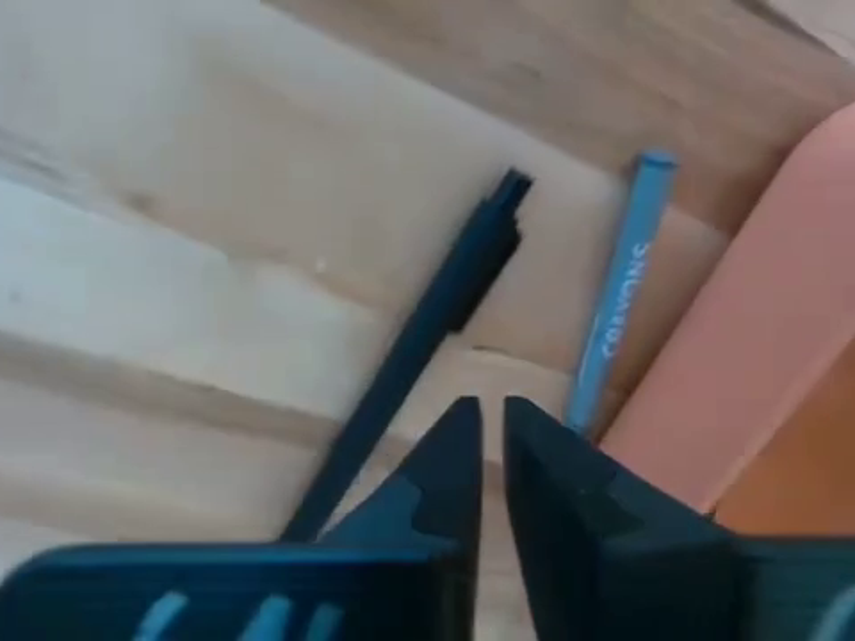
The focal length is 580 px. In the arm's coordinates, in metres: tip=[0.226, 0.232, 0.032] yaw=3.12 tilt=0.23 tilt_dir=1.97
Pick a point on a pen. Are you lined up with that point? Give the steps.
Pen: at (415, 348)
Where the gripper would land: (469, 310)
Gap right in the picture ≈ -0.014 m
Gap up in the picture ≈ -0.009 m
Picture right, in the arm's axes = (cos(yaw), sin(yaw)) = (cos(3.12), sin(3.12)) = (-1.000, 0.022)
Picture up, in the arm's axes = (-sin(yaw), cos(yaw)) = (-0.022, -1.000)
Move = gap right * picture right + gap up * picture up = -0.014 * (-1.000, 0.022) + (-0.009) * (-0.022, -1.000) = (0.014, 0.009) m
New position = tip + move = (0.226, 0.232) + (0.014, 0.009) = (0.240, 0.241) m
Length of the move = sqrt(0.014^2 + 0.009^2) = 0.017 m
Lined up (within 0.02 m)? 0.017 < 0.02, so yes
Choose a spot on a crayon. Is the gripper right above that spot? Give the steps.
Crayon: at (618, 330)
Where the gripper would land: (469, 310)
Gap right in the picture ≈ 0.042 m
Gap up in the picture ≈ -0.012 m
Picture right, in the arm's axes = (cos(yaw), sin(yaw)) = (cos(3.12), sin(3.12)) = (-1.000, 0.022)
Picture up, in the arm's axes = (-sin(yaw), cos(yaw)) = (-0.022, -1.000)
Move = gap right * picture right + gap up * picture up = 0.042 * (-1.000, 0.022) + (-0.012) * (-0.022, -1.000) = (-0.042, 0.013) m
New position = tip + move = (0.226, 0.232) + (-0.042, 0.013) = (0.184, 0.245) m
Length of the move = sqrt((-0.042)^2 + 0.013^2) = 0.044 m
Lined up (within 0.02 m)? 0.044 >= 0.02, so no
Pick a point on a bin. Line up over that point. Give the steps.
Bin: at (834, 305)
Where the gripper would land: (469, 310)
Gap right in the picture ≈ 0.064 m
Gap up in the picture ≈ 0.019 m
Picture right, in the arm's axes = (cos(yaw), sin(yaw)) = (cos(3.12), sin(3.12)) = (-1.000, 0.022)
Picture up, in the arm's axes = (-sin(yaw), cos(yaw)) = (-0.022, -1.000)
Move = gap right * picture right + gap up * picture up = 0.064 * (-1.000, 0.022) + 0.019 * (-0.022, -1.000) = (-0.064, -0.018) m
New position = tip + move = (0.226, 0.232) + (-0.064, -0.018) = (0.162, 0.214) m
Length of the move = sqrt((-0.064)^2 + (-0.018)^2) = 0.066 m
Lined up already (within 0.02 m)? 0.066 >= 0.02, so no
